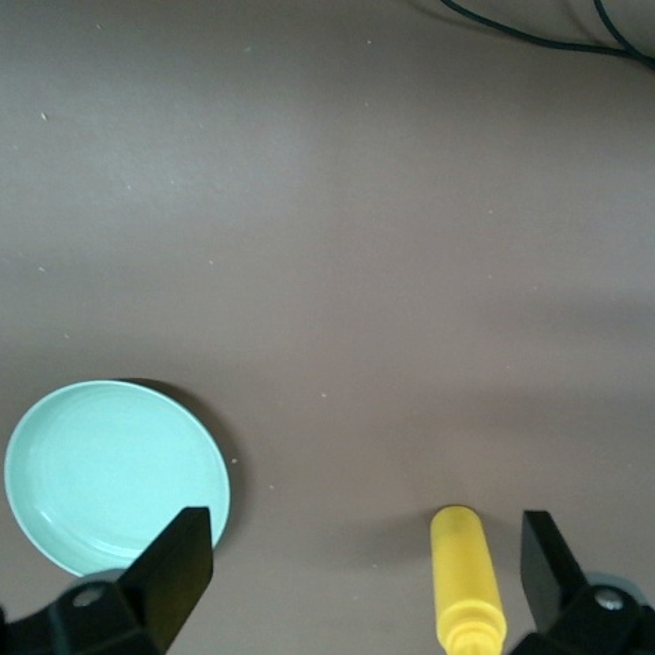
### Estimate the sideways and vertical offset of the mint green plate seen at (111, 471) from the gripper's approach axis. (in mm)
Left: 258mm, then down: 107mm.

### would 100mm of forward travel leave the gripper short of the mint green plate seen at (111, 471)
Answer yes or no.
Yes.

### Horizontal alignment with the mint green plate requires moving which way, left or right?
Left.

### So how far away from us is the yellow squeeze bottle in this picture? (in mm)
About 396mm.

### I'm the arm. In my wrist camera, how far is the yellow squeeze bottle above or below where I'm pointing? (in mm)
Down: 149mm.

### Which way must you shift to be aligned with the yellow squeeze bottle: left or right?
Right.

